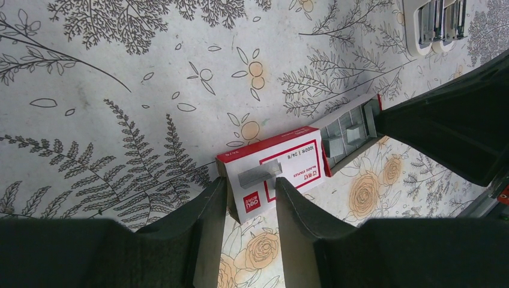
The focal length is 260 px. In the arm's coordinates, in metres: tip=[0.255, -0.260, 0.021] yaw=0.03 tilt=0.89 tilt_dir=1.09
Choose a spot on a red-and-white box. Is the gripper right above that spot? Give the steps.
Red-and-white box: at (292, 148)
Going straight down, the gripper lands at: (251, 179)
Error right in the picture ≈ 0.026 m
Error up in the picture ≈ 0.017 m
Picture right, in the arm's axes = (cos(yaw), sin(yaw)) = (cos(0.03), sin(0.03)) = (1.000, 0.030)
Picture up, in the arm's axes = (-sin(yaw), cos(yaw)) = (-0.030, 1.000)
Move = error right × picture right + error up × picture up = 0.026 × (1.000, 0.030) + 0.017 × (-0.030, 1.000) = (0.025, 0.018) m
Goal = tip + move = (0.255, -0.260) + (0.025, 0.018) = (0.280, -0.242) m
Length of the move = √(0.025² + 0.018²) = 0.031 m
Lined up (within 0.02 m)? 0.031 ≥ 0.02, so no
